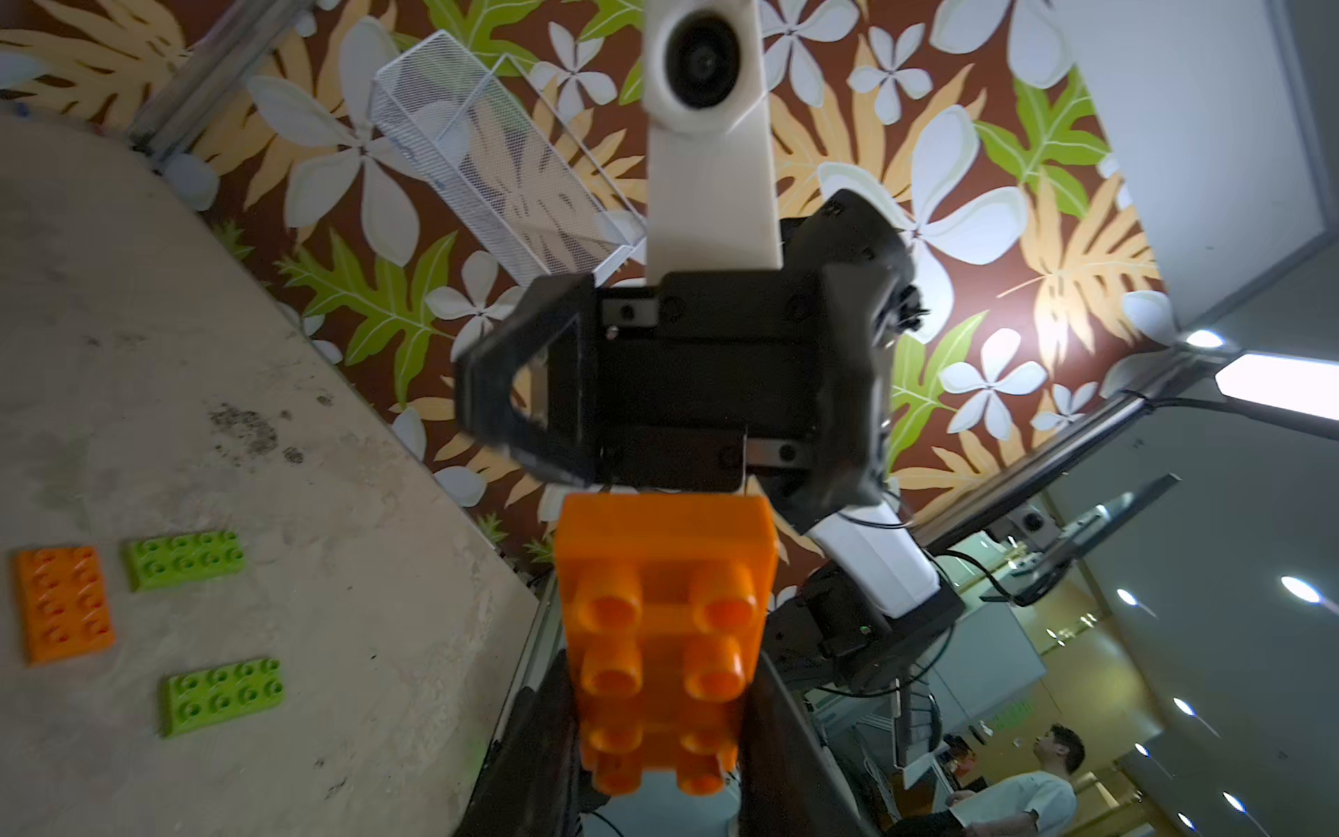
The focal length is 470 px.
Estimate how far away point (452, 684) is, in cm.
48.1
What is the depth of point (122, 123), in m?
0.55
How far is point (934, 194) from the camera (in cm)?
59.9
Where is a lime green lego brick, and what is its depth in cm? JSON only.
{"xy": [211, 695], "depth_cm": 31.0}
